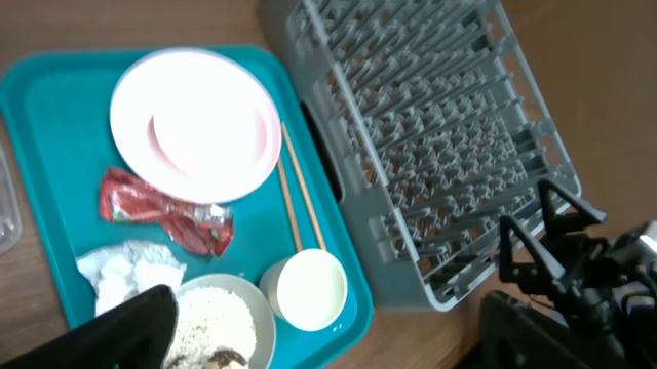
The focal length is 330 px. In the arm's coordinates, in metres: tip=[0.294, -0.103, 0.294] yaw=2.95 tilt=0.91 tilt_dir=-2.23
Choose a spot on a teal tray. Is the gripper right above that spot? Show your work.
Teal tray: at (58, 85)
Where the gripper would land: (179, 296)
Error right in the picture: about -0.144 m
Error up in the picture: about 0.199 m
Picture right, in the arm's axes = (cos(yaw), sin(yaw)) = (cos(2.95), sin(2.95)) = (-0.982, 0.190)
Picture up, in the arm's axes = (-sin(yaw), cos(yaw)) = (-0.190, -0.982)
Move = error right * picture right + error up * picture up = -0.144 * (-0.982, 0.190) + 0.199 * (-0.190, -0.982) = (0.104, -0.223) m
Target = tip + move = (0.294, -0.103) + (0.104, -0.223) = (0.398, -0.326) m
Length of the move = sqrt(0.104^2 + (-0.223)^2) = 0.246 m
Lined up (within 0.02 m)? 0.246 >= 0.02, so no
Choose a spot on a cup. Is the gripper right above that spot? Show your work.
Cup: at (304, 287)
Where the gripper would land: (179, 296)
Error right in the picture: about 0.101 m
Error up in the picture: about 0.010 m
Picture right, in the arm's axes = (cos(yaw), sin(yaw)) = (cos(2.95), sin(2.95)) = (-0.982, 0.190)
Picture up, in the arm's axes = (-sin(yaw), cos(yaw)) = (-0.190, -0.982)
Move = error right * picture right + error up * picture up = 0.101 * (-0.982, 0.190) + 0.010 * (-0.190, -0.982) = (-0.101, 0.009) m
Target = tip + move = (0.294, -0.103) + (-0.101, 0.009) = (0.193, -0.094) m
Length of the move = sqrt((-0.101)^2 + 0.009^2) = 0.101 m
Lined up (within 0.02 m)? 0.101 >= 0.02, so no
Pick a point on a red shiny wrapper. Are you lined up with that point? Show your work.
Red shiny wrapper: at (197, 224)
Where the gripper would land: (179, 296)
Error right in the picture: about 0.006 m
Error up in the picture: about 0.071 m
Picture right, in the arm's axes = (cos(yaw), sin(yaw)) = (cos(2.95), sin(2.95)) = (-0.982, 0.190)
Picture up, in the arm's axes = (-sin(yaw), cos(yaw)) = (-0.190, -0.982)
Move = error right * picture right + error up * picture up = 0.006 * (-0.982, 0.190) + 0.071 * (-0.190, -0.982) = (-0.019, -0.069) m
Target = tip + move = (0.294, -0.103) + (-0.019, -0.069) = (0.275, -0.172) m
Length of the move = sqrt((-0.019)^2 + (-0.069)^2) = 0.072 m
Lined up (within 0.02 m)? 0.072 >= 0.02, so no
